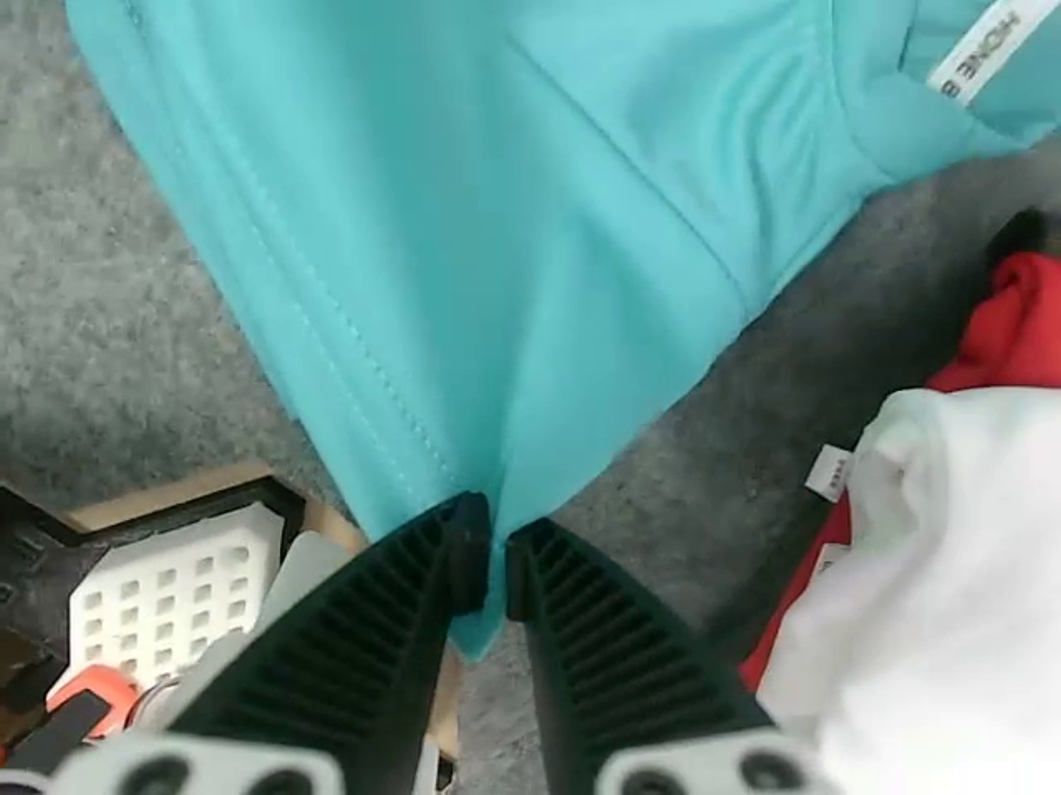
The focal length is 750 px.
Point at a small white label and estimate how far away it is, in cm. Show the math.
Location: (826, 479)
Opposite edges: (820, 494), (842, 449)
Span in the image = sqrt((842 - 820)**2 + (494 - 449)**2) = 50 px
Physical span ~ 1.4 cm
Depth = focal length * physical span / span in the image = 750 * 1.4 / 50 = 21.0 cm
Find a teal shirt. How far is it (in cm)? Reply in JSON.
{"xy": [617, 181], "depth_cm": 16.2}
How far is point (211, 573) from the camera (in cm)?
20.8
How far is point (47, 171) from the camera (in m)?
0.183
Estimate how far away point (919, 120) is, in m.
0.171
